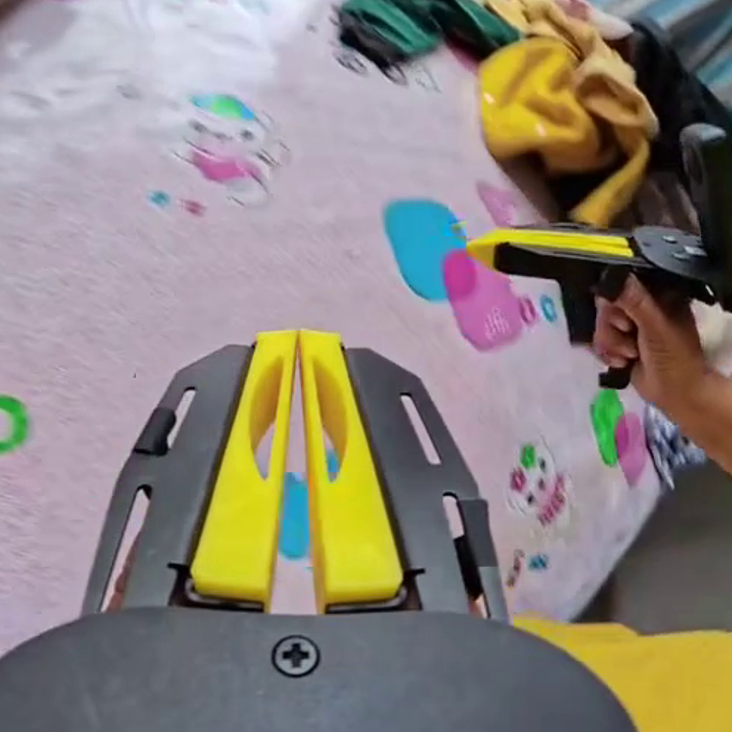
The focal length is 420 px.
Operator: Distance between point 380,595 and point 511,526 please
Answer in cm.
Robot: approx 42.5 centimeters
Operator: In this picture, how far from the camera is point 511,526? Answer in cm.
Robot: Point 511,526 sits about 43.4 centimeters away.
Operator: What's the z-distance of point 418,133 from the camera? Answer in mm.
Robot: It's about 514 millimeters away.
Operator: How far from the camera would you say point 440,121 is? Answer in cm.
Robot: About 55.3 centimeters from the camera.
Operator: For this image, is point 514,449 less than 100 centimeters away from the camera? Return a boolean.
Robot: True
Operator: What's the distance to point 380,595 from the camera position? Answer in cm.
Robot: Point 380,595 sits about 6.5 centimeters away.
